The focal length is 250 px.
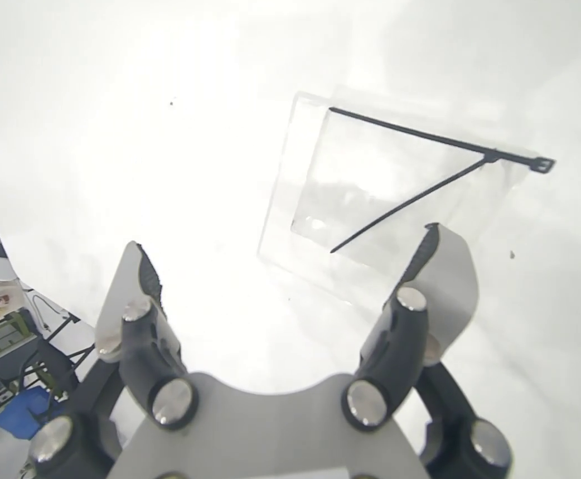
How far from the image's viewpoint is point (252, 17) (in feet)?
0.438

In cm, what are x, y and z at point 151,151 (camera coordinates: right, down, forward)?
(-12.3, -7.8, 21.5)

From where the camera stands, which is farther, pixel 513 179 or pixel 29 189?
pixel 29 189

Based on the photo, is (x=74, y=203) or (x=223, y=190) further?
(x=74, y=203)

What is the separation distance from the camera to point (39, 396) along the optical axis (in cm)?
184.5

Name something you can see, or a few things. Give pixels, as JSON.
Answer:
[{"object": "clear sheet", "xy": [364, 183]}]

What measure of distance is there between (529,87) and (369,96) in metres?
0.065

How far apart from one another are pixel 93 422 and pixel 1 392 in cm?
338.6

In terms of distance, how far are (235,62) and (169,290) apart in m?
0.248

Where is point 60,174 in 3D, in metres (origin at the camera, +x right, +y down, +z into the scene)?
(-0.277, -0.079, 0.296)

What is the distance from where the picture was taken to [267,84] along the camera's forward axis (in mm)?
146

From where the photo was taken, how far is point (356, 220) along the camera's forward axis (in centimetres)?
15.7

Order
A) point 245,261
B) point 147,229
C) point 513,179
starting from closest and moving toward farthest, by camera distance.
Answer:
point 513,179, point 245,261, point 147,229

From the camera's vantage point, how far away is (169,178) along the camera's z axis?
0.717 feet

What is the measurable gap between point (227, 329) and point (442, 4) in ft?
0.964

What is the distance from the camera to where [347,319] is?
0.192 metres

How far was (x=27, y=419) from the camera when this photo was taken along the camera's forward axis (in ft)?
5.662

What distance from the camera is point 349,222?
16.0cm
